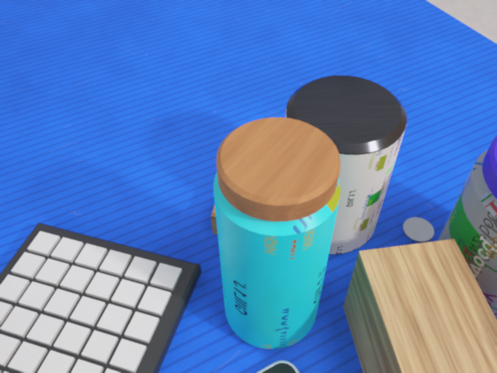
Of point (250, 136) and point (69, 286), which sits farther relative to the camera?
point (69, 286)

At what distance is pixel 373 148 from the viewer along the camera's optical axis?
27.6 cm

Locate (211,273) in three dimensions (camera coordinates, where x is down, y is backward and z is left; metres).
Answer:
(0.062, -0.346, 0.026)

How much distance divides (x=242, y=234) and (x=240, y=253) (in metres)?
0.017

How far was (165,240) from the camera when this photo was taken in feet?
1.200

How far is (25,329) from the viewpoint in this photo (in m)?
0.301

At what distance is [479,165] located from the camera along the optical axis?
11.01 inches

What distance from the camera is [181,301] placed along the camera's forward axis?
1.038 feet

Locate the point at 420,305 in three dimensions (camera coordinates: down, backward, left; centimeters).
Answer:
(6.2, -25.5, -9.1)

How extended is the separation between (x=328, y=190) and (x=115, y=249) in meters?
0.192

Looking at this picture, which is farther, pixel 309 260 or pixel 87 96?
pixel 87 96

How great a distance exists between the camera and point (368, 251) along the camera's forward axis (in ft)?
0.912

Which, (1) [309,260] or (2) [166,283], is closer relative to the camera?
(1) [309,260]

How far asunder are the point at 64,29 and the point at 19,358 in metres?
0.412

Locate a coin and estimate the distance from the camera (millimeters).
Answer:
[418,230], 367 millimeters

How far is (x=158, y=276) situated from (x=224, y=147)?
0.139m

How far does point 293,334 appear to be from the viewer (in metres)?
0.292

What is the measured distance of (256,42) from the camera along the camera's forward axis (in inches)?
21.58
